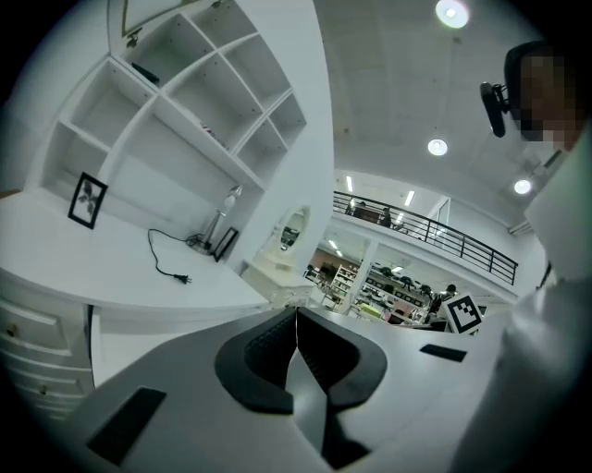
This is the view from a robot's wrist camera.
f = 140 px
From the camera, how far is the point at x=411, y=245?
3.305 m.

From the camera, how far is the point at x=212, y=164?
0.703 m.

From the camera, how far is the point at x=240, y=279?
0.678 m.

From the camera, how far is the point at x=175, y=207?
0.620 m.

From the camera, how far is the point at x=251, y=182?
0.770 m.

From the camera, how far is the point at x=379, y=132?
3.542 m.

